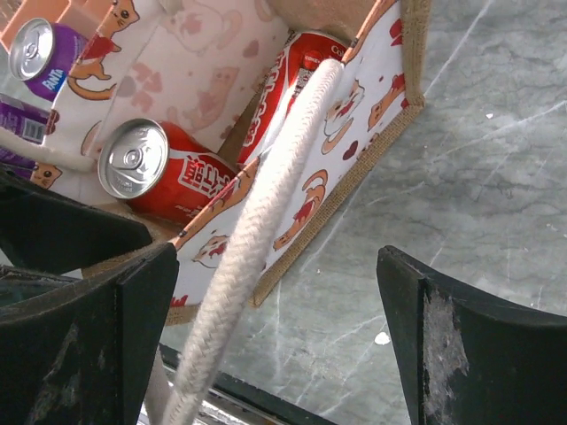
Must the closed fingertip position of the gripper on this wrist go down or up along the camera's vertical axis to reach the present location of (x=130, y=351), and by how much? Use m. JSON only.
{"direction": "down", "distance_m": 0.026}

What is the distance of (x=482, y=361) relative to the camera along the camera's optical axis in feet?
0.22

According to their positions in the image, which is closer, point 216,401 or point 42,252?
point 42,252

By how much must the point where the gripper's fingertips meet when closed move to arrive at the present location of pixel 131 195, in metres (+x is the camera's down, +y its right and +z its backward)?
(-0.026, -0.100, -0.076)

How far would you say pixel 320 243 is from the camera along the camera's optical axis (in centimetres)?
28.5

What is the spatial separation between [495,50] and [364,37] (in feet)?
0.51

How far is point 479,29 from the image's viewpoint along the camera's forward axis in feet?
0.85

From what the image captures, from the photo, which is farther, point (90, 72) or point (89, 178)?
point (89, 178)

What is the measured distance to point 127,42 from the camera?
229 mm

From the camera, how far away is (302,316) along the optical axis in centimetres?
28.3

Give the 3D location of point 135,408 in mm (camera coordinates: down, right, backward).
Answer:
(62, -48, -108)

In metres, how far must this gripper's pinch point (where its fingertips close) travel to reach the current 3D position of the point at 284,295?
0.15

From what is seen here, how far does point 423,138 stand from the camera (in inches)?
10.43

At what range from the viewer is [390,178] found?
271 millimetres

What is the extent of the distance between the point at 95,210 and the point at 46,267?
0.05 metres

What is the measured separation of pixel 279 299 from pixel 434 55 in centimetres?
23.2

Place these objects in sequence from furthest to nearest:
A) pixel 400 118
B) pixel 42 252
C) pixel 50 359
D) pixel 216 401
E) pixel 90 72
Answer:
pixel 216 401 → pixel 400 118 → pixel 90 72 → pixel 42 252 → pixel 50 359

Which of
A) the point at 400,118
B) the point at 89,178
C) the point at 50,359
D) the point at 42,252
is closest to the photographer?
the point at 50,359

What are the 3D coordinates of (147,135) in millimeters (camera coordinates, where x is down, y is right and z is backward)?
(-49, -93, -226)

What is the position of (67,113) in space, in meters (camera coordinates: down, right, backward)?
(-0.064, -0.148, -0.230)

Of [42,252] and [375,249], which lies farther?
[375,249]

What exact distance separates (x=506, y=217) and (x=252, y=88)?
0.755 feet

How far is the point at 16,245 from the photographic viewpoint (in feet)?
0.65

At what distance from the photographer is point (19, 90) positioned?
1.558ft

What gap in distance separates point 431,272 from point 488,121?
0.19m

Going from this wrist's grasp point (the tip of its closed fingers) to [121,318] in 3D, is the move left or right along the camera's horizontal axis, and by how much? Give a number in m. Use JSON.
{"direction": "left", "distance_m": 0.046}

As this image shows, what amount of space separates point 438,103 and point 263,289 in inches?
8.01
